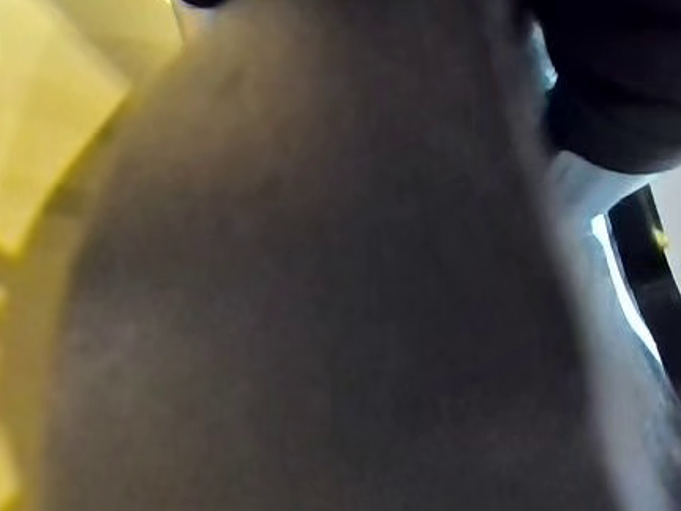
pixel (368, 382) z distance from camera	64 millimeters
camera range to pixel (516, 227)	61 millimeters
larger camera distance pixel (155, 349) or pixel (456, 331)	pixel (155, 349)
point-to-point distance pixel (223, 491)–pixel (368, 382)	30 millimeters
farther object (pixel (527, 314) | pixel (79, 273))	pixel (79, 273)
